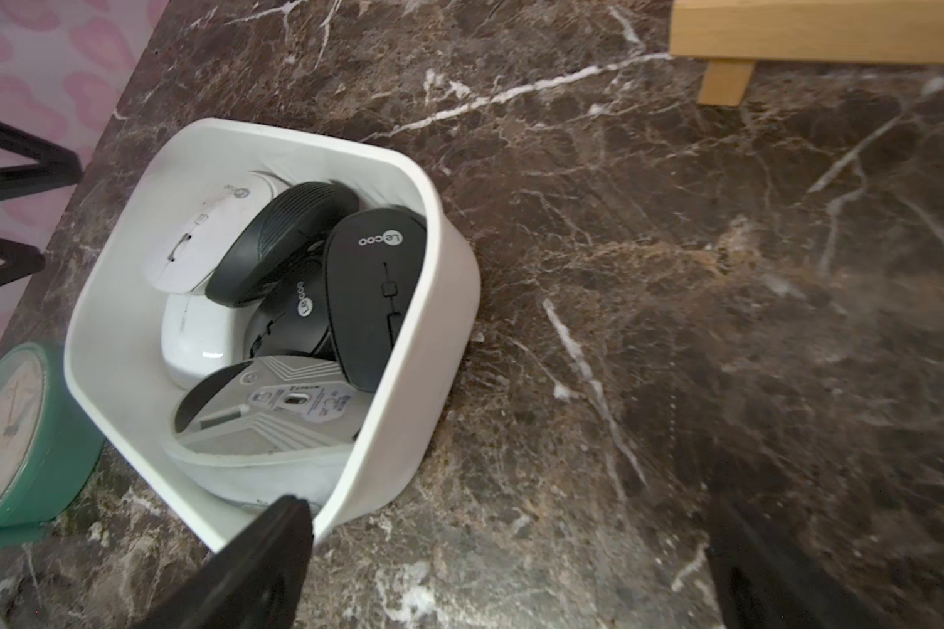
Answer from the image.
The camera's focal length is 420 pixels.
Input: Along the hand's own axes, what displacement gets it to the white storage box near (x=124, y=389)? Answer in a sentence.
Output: Shift 0.223 meters left, 0.076 meters down and 0.130 meters forward.
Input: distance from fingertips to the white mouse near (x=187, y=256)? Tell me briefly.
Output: approx 0.249 meters
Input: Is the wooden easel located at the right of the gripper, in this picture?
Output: yes
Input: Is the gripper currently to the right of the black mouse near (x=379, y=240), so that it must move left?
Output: yes
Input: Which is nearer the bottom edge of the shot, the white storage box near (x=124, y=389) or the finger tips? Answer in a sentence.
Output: The finger tips are closer to the bottom edge than the white storage box near (x=124, y=389).
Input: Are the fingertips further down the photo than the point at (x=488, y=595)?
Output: No.
